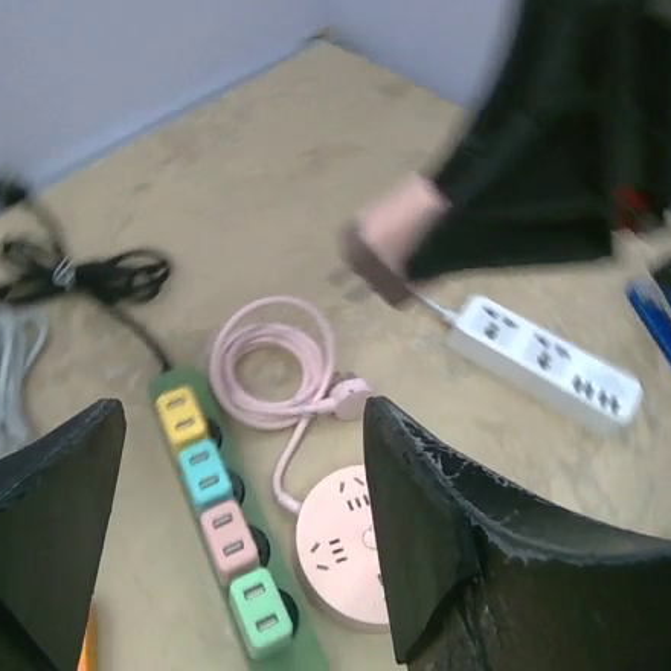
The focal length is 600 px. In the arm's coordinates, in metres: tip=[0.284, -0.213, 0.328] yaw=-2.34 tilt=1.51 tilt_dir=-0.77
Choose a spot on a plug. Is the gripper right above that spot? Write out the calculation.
Plug: at (263, 618)
Spot straight below the gripper: (240, 620)
Gap right in the picture ≈ 0.013 m
Gap up in the picture ≈ 0.002 m
Picture right, in the arm's axes = (cos(yaw), sin(yaw)) = (cos(-2.34), sin(-2.34)) = (-0.696, -0.718)
Picture up, in the arm's axes = (-sin(yaw), cos(yaw)) = (0.718, -0.696)
Move = gap right × picture right + gap up × picture up = 0.013 × (-0.696, -0.718) + 0.002 × (0.718, -0.696) = (-0.008, -0.011) m
New position = tip + move = (0.284, -0.213) + (-0.008, -0.011) = (0.276, -0.224) m
Distance to move = √((-0.008)² + (-0.011)²) = 0.014 m
Lined up (within 0.02 m)? 0.014 < 0.02, so yes
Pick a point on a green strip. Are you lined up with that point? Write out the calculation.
Green strip: at (310, 648)
Spot straight below the gripper: (240, 620)
Gap right in the picture ≈ 0.045 m
Gap up in the picture ≈ -0.005 m
Picture right, in the arm's axes = (cos(yaw), sin(yaw)) = (cos(-2.34), sin(-2.34)) = (-0.696, -0.718)
Picture up, in the arm's axes = (-sin(yaw), cos(yaw)) = (0.718, -0.696)
Move = gap right × picture right + gap up × picture up = 0.045 × (-0.696, -0.718) + (-0.005) × (0.718, -0.696) = (-0.035, -0.029) m
New position = tip + move = (0.284, -0.213) + (-0.035, -0.029) = (0.249, -0.242) m
Distance to move = √((-0.035)² + (-0.029)²) = 0.045 m
Lined up (within 0.02 m)? 0.045 ≥ 0.02, so no
